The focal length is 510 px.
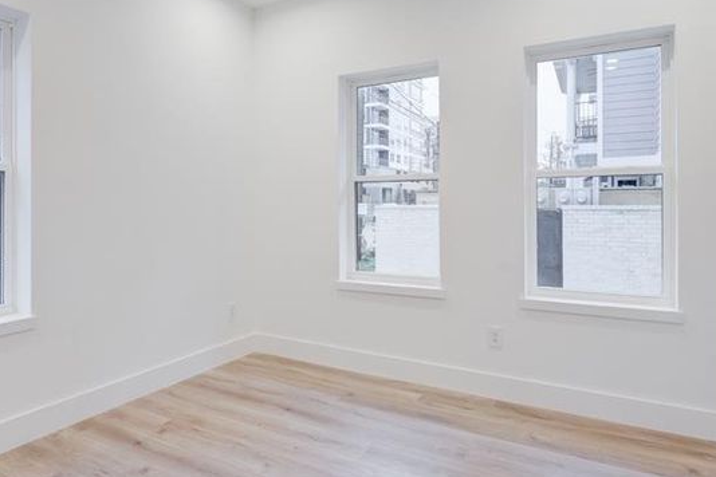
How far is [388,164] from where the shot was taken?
12.7 ft

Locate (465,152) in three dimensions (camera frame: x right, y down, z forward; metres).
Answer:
(0.68, -0.57, 3.41)

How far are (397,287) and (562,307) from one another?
1031 millimetres

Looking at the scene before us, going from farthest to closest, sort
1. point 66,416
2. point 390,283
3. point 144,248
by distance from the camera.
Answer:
1. point 390,283
2. point 144,248
3. point 66,416

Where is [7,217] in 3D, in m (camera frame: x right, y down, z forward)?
(-1.85, -0.11, 2.51)

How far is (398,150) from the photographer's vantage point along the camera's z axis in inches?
151

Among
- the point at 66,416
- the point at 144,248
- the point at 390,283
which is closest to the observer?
the point at 66,416

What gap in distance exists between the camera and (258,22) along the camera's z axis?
4062 millimetres

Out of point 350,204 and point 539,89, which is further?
point 350,204

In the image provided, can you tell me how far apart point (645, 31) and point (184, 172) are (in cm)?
293

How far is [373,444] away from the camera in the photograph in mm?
2704

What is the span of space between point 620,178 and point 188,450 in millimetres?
2821

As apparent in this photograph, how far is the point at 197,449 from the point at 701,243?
281 cm

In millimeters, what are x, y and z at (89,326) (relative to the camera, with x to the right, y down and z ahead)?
(-1559, 503, 2835)

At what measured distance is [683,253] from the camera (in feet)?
9.70

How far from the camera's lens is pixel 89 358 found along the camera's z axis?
2.85 metres

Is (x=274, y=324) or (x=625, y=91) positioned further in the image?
(x=274, y=324)

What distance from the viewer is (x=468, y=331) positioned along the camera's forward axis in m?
3.46

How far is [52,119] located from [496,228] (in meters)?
2.67

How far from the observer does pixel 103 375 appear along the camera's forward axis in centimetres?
294

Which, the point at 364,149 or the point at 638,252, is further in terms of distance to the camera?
the point at 364,149

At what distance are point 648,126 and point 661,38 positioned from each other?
494 millimetres

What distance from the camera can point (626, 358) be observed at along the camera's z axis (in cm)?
309
